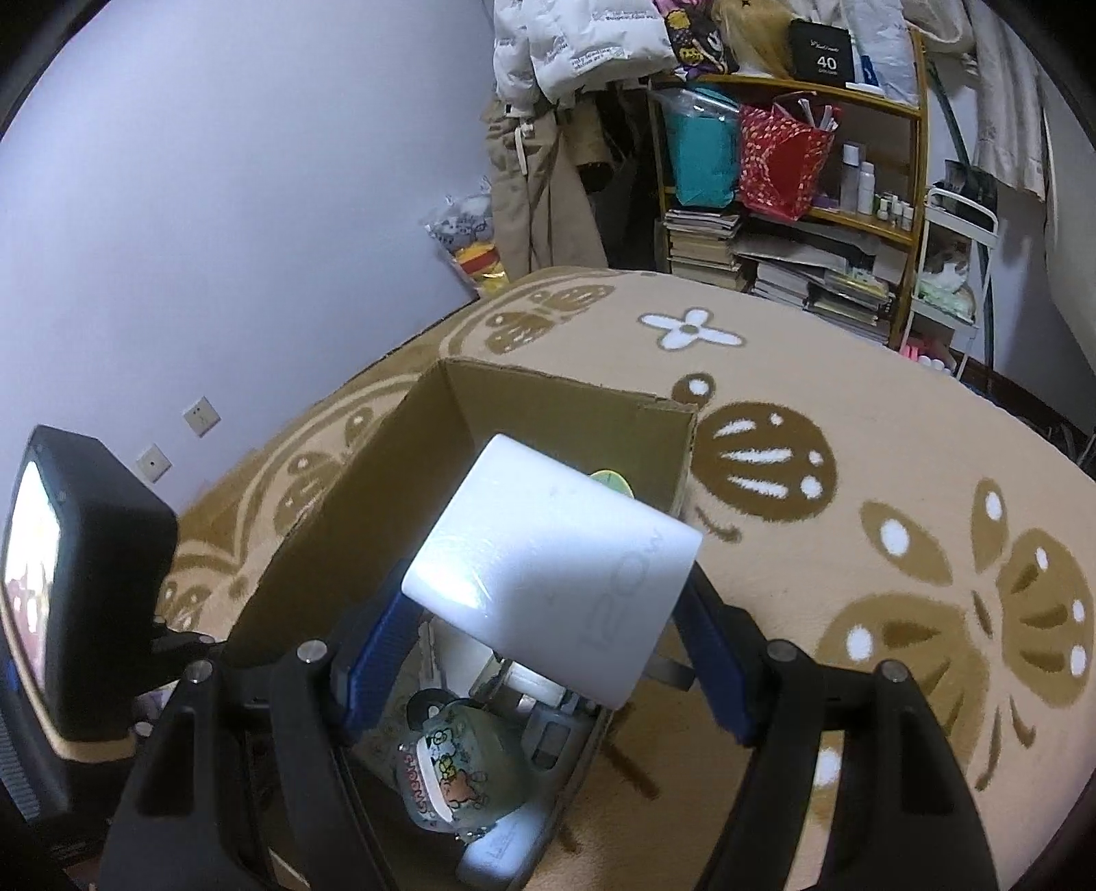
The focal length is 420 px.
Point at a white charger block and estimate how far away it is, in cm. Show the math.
Position in the image: (557, 570)
Opposite edges: (507, 657), (595, 481)
Apparent size = √((595 − 507)² + (657 − 481)²) = 197 px
Actual size ≈ 4.7 cm
Distance from the camera = focal length × actual size / apparent size = 420 × 4.7 / 197 = 10.0 cm
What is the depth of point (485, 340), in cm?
47.8
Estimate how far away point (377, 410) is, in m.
0.423
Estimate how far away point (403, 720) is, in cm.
18.3
